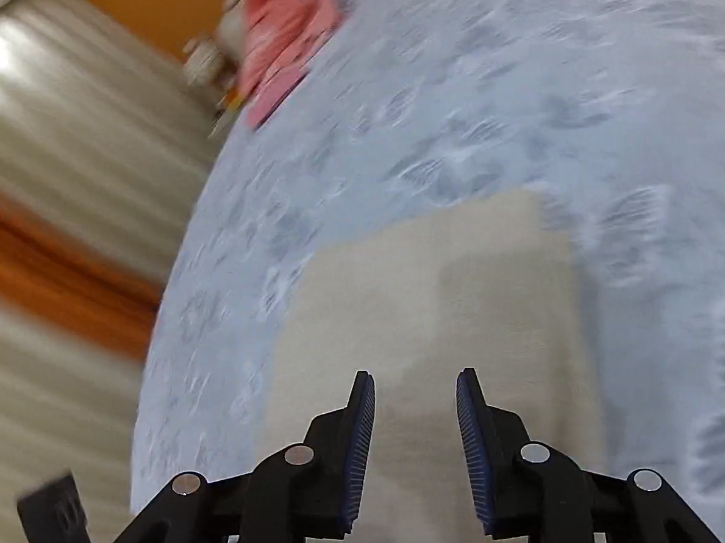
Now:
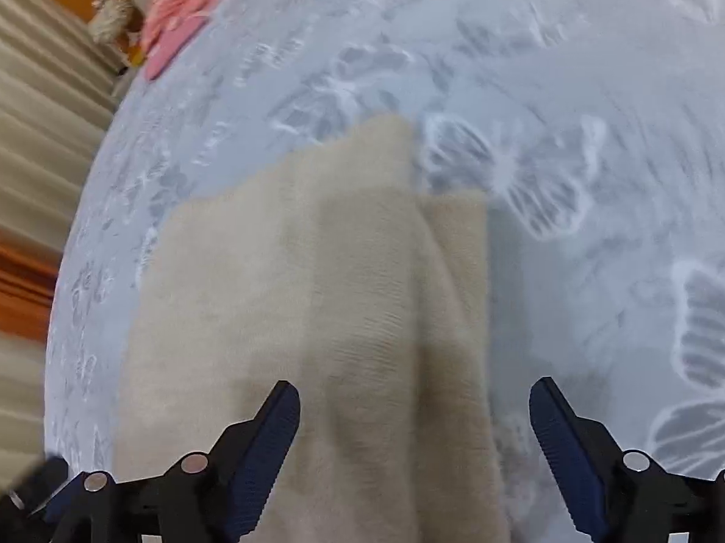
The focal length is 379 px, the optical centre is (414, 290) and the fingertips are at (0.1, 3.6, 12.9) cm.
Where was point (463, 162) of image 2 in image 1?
[555, 224]
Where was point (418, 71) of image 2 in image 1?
[515, 142]
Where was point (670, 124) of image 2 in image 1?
[715, 184]
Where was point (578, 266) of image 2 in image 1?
[642, 307]
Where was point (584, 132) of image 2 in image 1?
[649, 196]
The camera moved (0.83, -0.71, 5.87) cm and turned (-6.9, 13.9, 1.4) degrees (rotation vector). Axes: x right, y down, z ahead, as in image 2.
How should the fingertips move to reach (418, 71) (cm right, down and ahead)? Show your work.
Match in image 1: (515, 142)
Lens distortion: too large to triangulate
Estimated depth ≈ 25.6 cm
Right of the camera ≈ 0.3 cm
Down from the camera ≈ -16.8 cm
From the fingertips = (right, down, depth) − fingertips = (0.3, -16.8, 25.6) − (0.1, 3.6, 12.9) = (0.2, -20.4, 12.7) cm
Between the fingers? no
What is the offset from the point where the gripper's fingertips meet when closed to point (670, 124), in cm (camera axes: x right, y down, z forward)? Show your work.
Match in image 1: (715, 184)
Lens distortion: too large to triangulate
Estimated depth ≈ 16.3 cm
Right of the camera ≈ 14.5 cm
Down from the camera ≈ -9.4 cm
From the fingertips = (right, down, depth) − fingertips = (14.5, -9.4, 16.3) − (0.1, 3.6, 12.9) = (14.4, -13.0, 3.4) cm
Between the fingers? no
